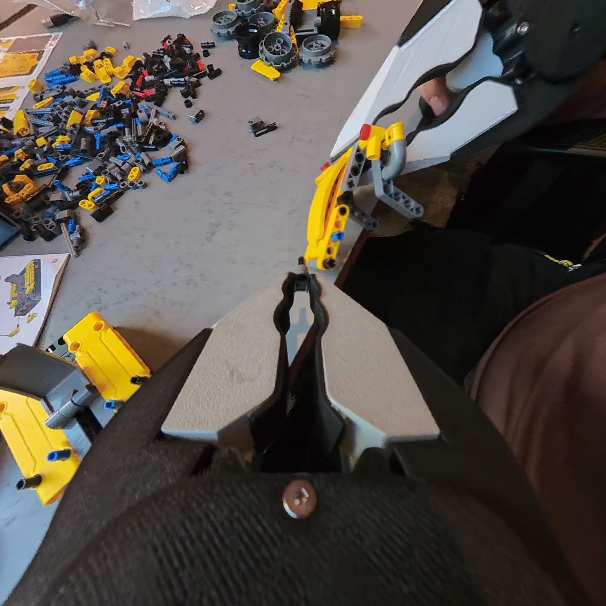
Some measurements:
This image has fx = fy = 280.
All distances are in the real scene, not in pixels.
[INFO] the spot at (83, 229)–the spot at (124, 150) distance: 8.8cm
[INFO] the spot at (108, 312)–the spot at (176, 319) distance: 5.4cm
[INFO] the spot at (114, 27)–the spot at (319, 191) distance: 43.8cm
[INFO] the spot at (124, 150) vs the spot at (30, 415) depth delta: 11.5cm
